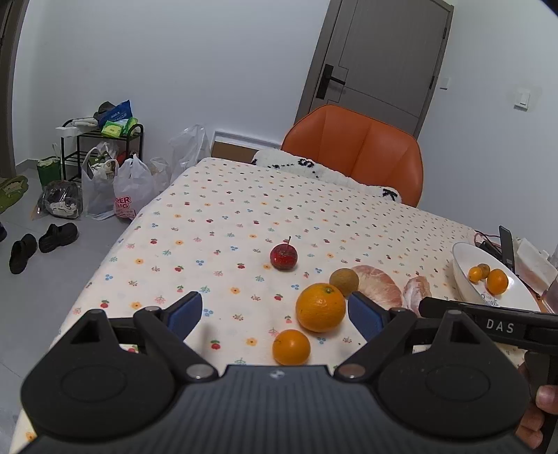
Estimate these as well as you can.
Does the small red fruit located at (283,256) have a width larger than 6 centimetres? Nope.
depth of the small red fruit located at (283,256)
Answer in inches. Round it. 10 inches.
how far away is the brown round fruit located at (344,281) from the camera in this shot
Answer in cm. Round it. 23 centimetres.
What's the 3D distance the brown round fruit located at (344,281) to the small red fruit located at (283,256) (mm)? 62 millimetres.
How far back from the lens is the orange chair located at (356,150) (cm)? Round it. 83 centimetres.
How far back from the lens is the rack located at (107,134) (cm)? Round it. 129 centimetres.
